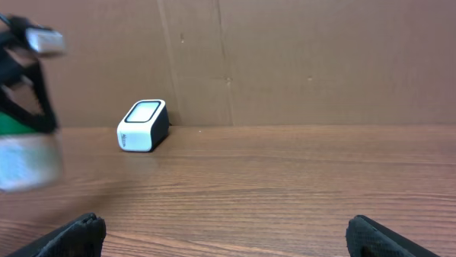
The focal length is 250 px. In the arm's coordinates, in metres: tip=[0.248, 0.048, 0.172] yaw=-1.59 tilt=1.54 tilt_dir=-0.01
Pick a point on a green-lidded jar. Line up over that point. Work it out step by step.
Green-lidded jar: at (25, 157)
Going straight down, the gripper lands: below the image
Error right in the image ≈ -0.224 m
Error up in the image ≈ 0.151 m
Image right, in the arm's axes = (cos(yaw), sin(yaw)) = (cos(-1.59), sin(-1.59)) = (-0.019, -1.000)
Image up, in the arm's axes = (-sin(yaw), cos(yaw)) = (1.000, -0.019)
Move = error right × image right + error up × image up = -0.224 × (-0.019, -1.000) + 0.151 × (1.000, -0.019) = (0.155, 0.221) m
New position = tip + move = (0.248, 0.048) + (0.155, 0.221) = (0.403, 0.269) m
Length of the move = √(0.155² + 0.221²) = 0.270 m
Lined up to begin with (within 0.02 m)? 0.270 ≥ 0.02, so no
